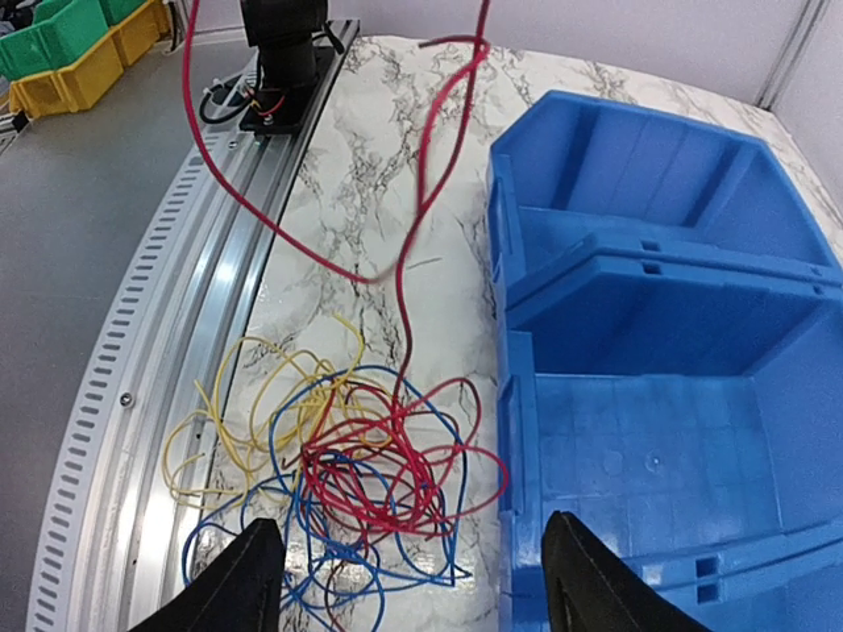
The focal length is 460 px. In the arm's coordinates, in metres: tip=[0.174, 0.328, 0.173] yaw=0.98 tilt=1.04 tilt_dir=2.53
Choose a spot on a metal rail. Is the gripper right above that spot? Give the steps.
Metal rail: pixel (115, 527)
Spot straight below the gripper: (400, 564)
Offset right in the picture ≈ -0.186 m
Offset up in the picture ≈ 0.003 m
Picture right, in the arm's axes = (cos(yaw), sin(yaw)) = (cos(0.98), sin(0.98)) = (0.557, 0.830)
Picture up, in the arm's axes = (-sin(yaw), cos(yaw)) = (-0.830, 0.557)
Move = offset right × picture right + offset up × picture up = -0.186 × (0.557, 0.830) + 0.003 × (-0.830, 0.557) = (-0.106, -0.153) m
Target = tip + move = (0.174, 0.328) + (-0.106, -0.153) = (0.068, 0.175) m
Distance to move = √((-0.106)² + (-0.153)²) = 0.186 m
Lined up (within 0.02 m)? 0.186 ≥ 0.02, so no
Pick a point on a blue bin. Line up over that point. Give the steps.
Blue bin: pixel (672, 187)
Spot straight below the gripper: (400, 564)
Offset right in the picture ≈ 0.228 m
Offset up in the picture ≈ 0.265 m
Picture right, in the arm's axes = (cos(yaw), sin(yaw)) = (cos(0.98), sin(0.98)) = (0.557, 0.830)
Picture up, in the arm's axes = (-sin(yaw), cos(yaw)) = (-0.830, 0.557)
Move = offset right × picture right + offset up × picture up = 0.228 × (0.557, 0.830) + 0.265 × (-0.830, 0.557) = (-0.093, 0.337) m
Target = tip + move = (0.174, 0.328) + (-0.093, 0.337) = (0.081, 0.665) m
Distance to move = √((-0.093)² + 0.337²) = 0.350 m
Lined up already (within 0.02 m)? 0.350 ≥ 0.02, so no
